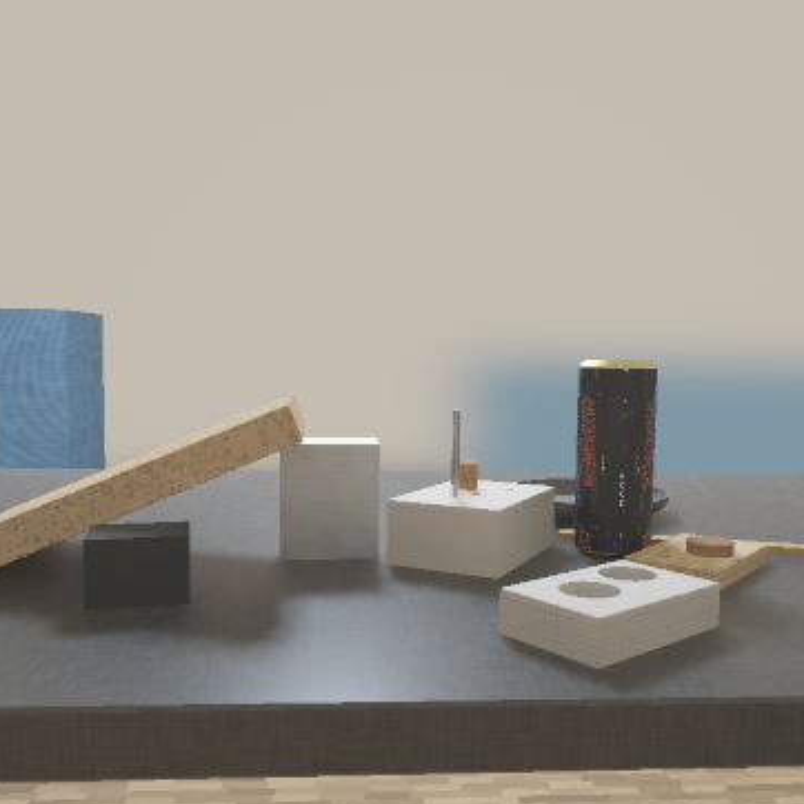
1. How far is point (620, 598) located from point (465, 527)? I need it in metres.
0.147
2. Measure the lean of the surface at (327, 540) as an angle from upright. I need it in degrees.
0
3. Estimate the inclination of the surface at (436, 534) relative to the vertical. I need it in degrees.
0
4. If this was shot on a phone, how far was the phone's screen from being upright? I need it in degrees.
3
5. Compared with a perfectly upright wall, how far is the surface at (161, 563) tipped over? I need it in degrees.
0
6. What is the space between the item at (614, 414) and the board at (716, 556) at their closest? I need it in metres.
0.008
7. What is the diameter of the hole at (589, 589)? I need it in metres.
0.031
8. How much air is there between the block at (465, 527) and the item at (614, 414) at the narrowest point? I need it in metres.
0.018
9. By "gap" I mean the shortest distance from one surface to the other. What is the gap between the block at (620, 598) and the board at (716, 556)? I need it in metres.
0.051
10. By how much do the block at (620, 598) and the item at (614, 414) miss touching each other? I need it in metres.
0.092
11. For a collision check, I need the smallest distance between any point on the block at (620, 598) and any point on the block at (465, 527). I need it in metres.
0.075
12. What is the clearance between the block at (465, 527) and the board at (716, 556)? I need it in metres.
0.067
